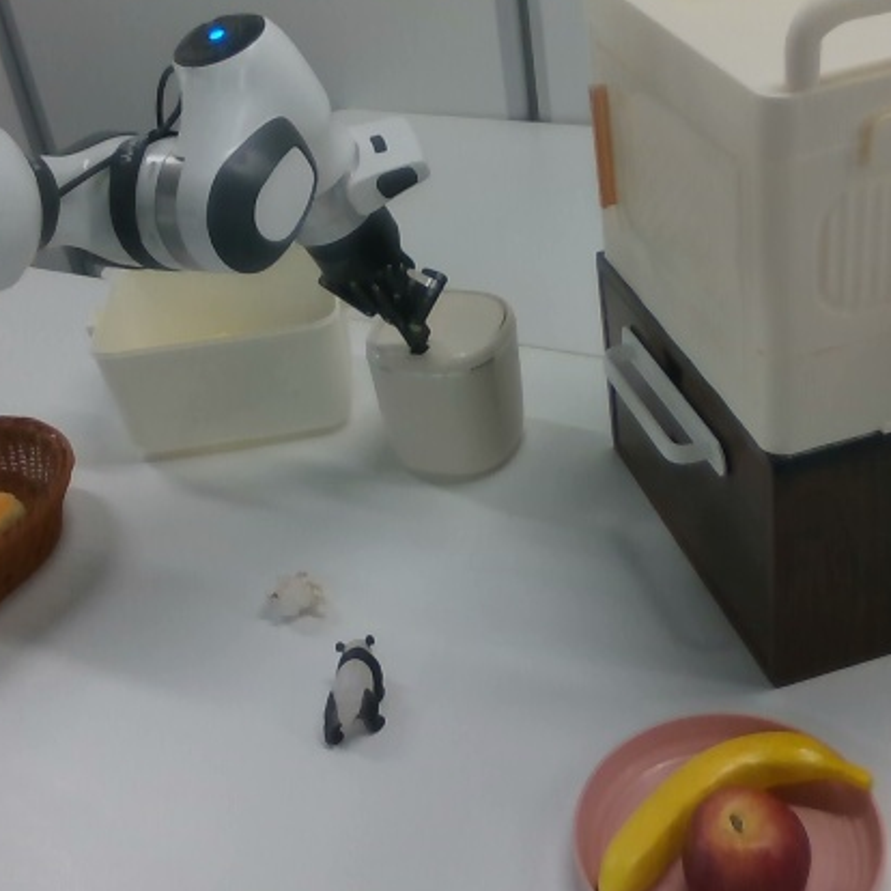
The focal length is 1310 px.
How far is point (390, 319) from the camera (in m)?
1.15
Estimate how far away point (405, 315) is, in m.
1.13
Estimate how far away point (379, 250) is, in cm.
104.9
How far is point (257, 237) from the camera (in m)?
0.90
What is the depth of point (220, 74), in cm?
88.7
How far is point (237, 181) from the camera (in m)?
0.88
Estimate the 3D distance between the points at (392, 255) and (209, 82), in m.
0.23
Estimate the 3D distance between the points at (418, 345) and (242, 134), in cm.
32.2
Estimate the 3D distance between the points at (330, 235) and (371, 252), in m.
0.05
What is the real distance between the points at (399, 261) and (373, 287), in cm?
3.5
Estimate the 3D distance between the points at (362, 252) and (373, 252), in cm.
1.0
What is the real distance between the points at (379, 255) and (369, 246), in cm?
1.4
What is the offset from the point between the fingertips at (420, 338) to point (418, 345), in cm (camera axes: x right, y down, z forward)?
-0.1, 0.7, -1.4
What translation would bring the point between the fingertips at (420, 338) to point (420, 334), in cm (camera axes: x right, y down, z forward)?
0.1, -0.2, -2.5
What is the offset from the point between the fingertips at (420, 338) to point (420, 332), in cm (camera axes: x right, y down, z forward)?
0.1, -0.4, -2.7
